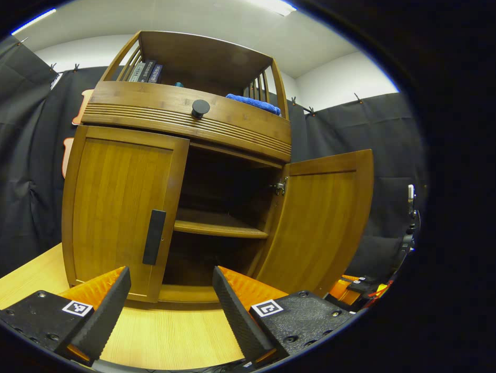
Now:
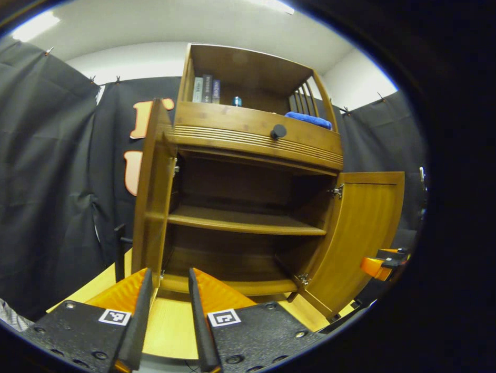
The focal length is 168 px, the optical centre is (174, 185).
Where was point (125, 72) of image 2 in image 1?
[85, 61]
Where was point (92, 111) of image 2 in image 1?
[43, 97]
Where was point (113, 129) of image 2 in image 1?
[60, 116]
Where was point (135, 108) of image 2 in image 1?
[82, 95]
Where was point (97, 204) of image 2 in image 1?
[35, 192]
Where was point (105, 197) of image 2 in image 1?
[44, 185]
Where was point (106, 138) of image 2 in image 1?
[51, 124]
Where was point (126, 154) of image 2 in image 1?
[65, 141]
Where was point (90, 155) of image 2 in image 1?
[34, 141]
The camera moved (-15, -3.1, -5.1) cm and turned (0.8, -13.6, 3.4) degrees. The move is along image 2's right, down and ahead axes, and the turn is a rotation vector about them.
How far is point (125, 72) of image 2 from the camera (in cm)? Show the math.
In image 1: (85, 61)
Lens distortion: too large to triangulate
Depth ≈ 102.6 cm
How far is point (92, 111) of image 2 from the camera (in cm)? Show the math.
In image 1: (43, 97)
Lens distortion: too large to triangulate
Depth ≈ 101.2 cm
